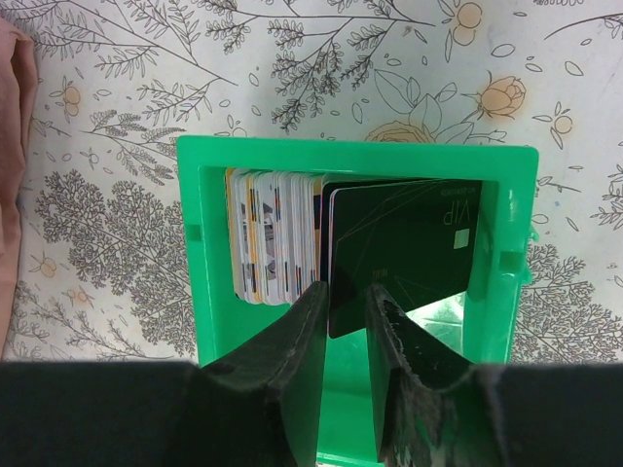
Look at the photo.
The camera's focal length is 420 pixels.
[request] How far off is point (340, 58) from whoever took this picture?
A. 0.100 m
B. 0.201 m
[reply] B
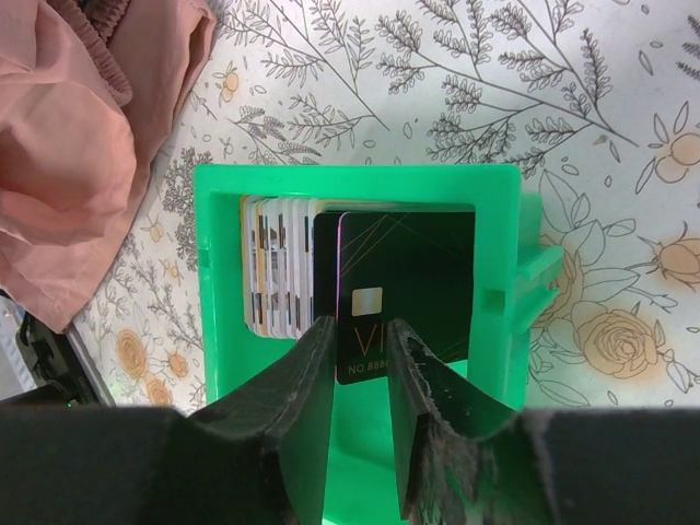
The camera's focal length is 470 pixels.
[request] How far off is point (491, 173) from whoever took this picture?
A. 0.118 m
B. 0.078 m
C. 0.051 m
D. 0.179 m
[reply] A
